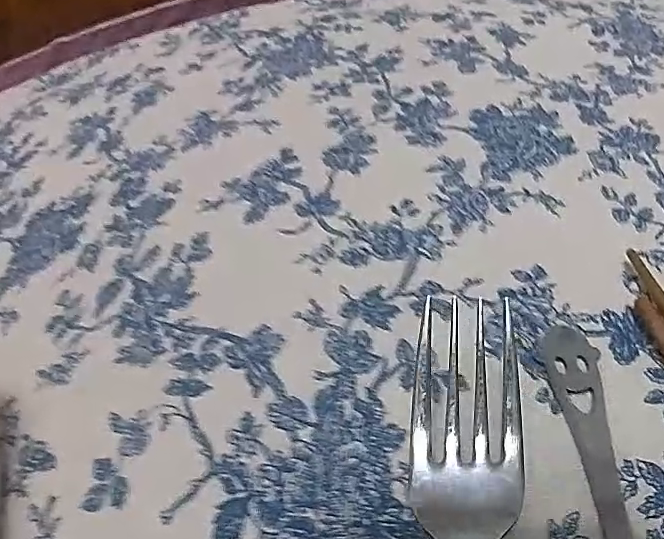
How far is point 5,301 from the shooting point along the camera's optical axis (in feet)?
0.839

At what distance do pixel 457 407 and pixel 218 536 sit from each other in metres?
0.074

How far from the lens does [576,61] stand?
0.342 metres

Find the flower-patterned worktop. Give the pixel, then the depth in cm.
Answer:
[271,252], 23.8 cm

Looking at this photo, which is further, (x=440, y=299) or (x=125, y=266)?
(x=125, y=266)

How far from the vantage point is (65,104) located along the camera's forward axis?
41.6 cm

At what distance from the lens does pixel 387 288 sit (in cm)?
21.3

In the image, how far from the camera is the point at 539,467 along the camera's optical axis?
0.153m

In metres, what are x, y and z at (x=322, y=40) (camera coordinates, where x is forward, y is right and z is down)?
(0.401, -0.013, -0.157)

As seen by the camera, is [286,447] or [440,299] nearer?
[286,447]

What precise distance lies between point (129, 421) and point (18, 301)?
105mm

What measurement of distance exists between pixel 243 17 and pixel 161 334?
0.347m

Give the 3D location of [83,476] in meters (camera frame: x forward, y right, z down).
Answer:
(0.178, -0.082, 0.059)

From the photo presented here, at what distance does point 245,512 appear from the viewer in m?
0.159

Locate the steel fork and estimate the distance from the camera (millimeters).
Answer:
(466, 472), 136 millimeters

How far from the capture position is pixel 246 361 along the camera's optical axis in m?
0.198

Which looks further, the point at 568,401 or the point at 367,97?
the point at 367,97

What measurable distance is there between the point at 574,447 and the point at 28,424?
0.184m

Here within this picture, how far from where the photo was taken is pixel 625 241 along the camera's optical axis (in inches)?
8.49
